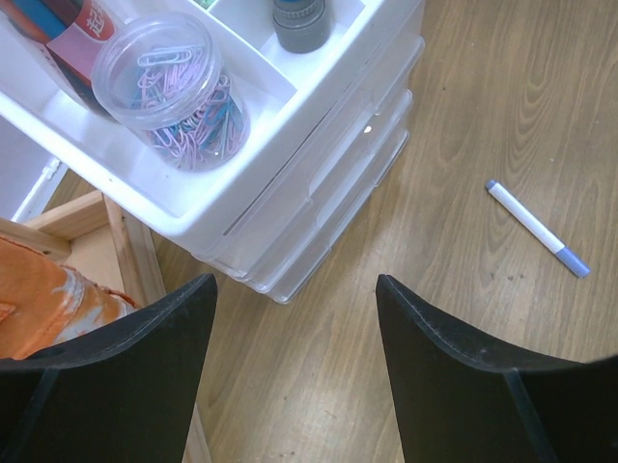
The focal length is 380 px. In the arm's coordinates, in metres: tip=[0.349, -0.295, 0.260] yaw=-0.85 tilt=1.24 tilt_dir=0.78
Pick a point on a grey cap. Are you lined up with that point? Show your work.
Grey cap: pixel (301, 19)
Where the gripper would land if lowered vertically: (347, 339)
Gap right in the image ≈ 0.000 m
Gap up in the image ≈ 0.149 m
Image right, in the arm's axes = (cos(yaw), sin(yaw)) = (cos(-0.85), sin(-0.85)) = (0.660, -0.751)
Image up, in the arm's axes = (-sin(yaw), cos(yaw)) = (0.751, 0.660)
Move = gap right * image right + gap up * image up = 0.000 * (0.660, -0.751) + 0.149 * (0.751, 0.660) = (0.112, 0.098) m
Goal = tip + move = (0.349, -0.295) + (0.112, 0.098) = (0.461, -0.197) m
Distance to move = sqrt(0.112^2 + 0.098^2) = 0.149 m
Lined up (within 0.02 m)? 0.149 >= 0.02, so no
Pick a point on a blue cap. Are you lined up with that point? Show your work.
Blue cap: pixel (565, 255)
Where the gripper would land if lowered vertically: (347, 339)
Gap right in the image ≈ 0.209 m
Gap up in the image ≈ 0.071 m
Image right, in the arm's axes = (cos(yaw), sin(yaw)) = (cos(-0.85), sin(-0.85)) = (0.660, -0.751)
Image up, in the arm's axes = (-sin(yaw), cos(yaw)) = (0.751, 0.660)
Move = gap right * image right + gap up * image up = 0.209 * (0.660, -0.751) + 0.071 * (0.751, 0.660) = (0.191, -0.110) m
Goal = tip + move = (0.349, -0.295) + (0.191, -0.110) = (0.540, -0.405) m
Distance to move = sqrt(0.191^2 + (-0.110)^2) = 0.220 m
Lined up (within 0.02 m)? 0.220 >= 0.02, so no
